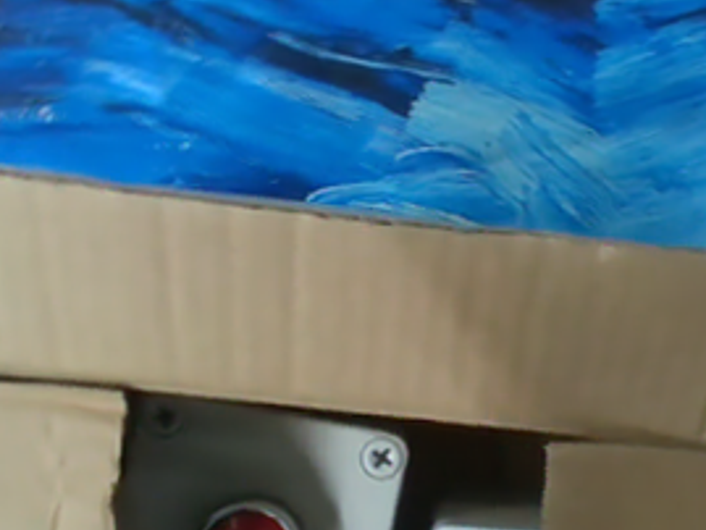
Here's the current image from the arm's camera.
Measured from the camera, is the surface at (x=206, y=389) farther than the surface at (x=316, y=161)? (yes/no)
no
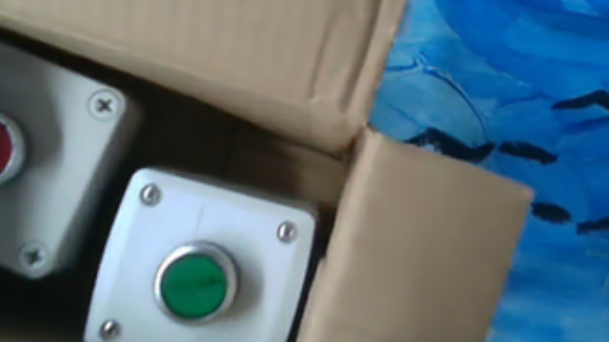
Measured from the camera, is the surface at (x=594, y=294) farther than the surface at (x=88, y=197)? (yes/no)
yes
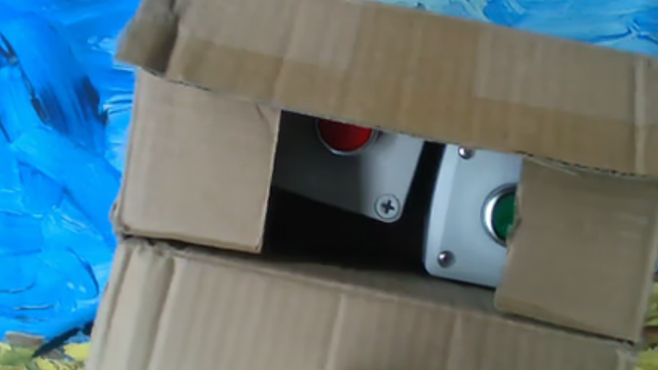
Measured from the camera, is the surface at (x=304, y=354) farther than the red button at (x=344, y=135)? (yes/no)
no
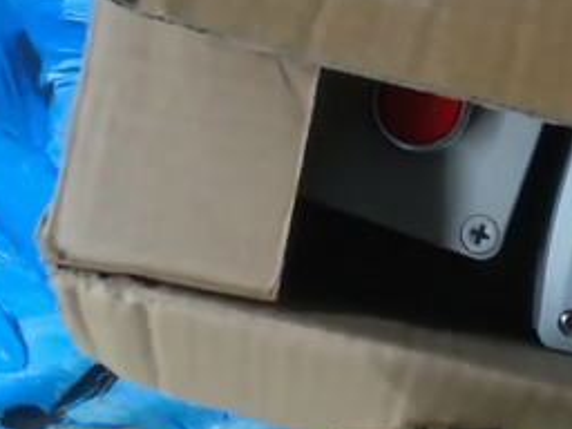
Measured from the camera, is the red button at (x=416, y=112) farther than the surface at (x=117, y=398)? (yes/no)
no
